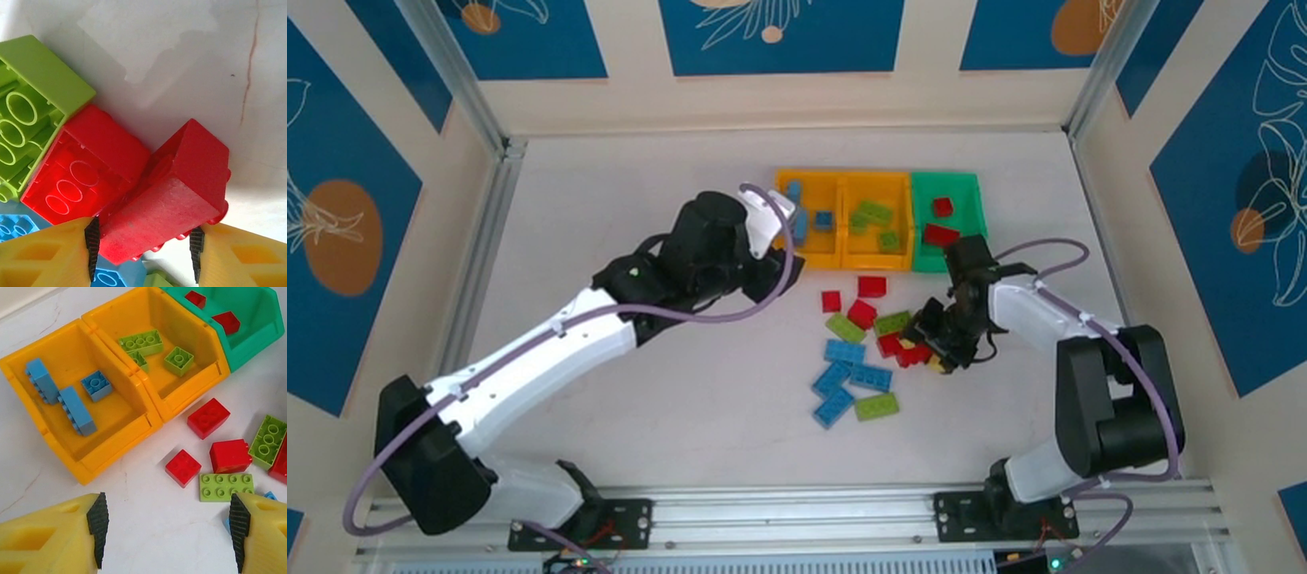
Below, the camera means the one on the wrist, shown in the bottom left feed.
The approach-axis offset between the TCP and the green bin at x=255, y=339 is 33.3 cm.
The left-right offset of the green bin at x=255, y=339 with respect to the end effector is 12.9 cm right.
